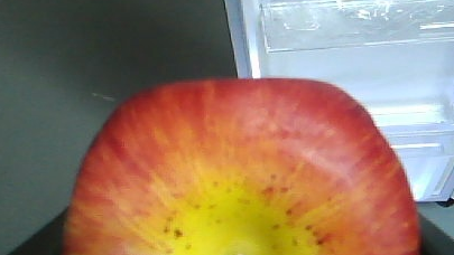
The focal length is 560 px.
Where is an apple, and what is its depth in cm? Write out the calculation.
Location: (241, 241)
Opposite edges: (64, 237), (419, 237)
Size in pixels = 419 - 64 = 355 px
True size ≈ 6.7 cm
Distance from the camera = focal length · true size / size in pixels = 560 · 6.7 / 355 = 10.6 cm
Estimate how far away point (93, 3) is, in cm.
160.2
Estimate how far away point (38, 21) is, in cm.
159.7
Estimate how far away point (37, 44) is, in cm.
155.2
